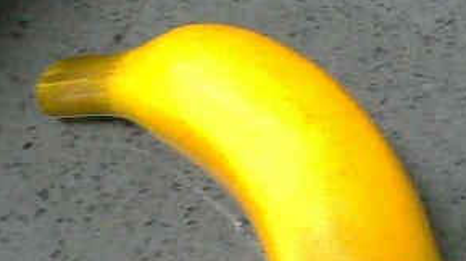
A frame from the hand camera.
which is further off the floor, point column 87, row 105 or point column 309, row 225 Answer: point column 309, row 225
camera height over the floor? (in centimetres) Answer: 16.4
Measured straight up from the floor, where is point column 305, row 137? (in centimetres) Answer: 3.6
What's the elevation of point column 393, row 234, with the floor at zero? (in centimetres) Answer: 3.6
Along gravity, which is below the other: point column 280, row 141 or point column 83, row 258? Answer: point column 83, row 258
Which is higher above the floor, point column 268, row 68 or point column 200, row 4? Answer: point column 268, row 68
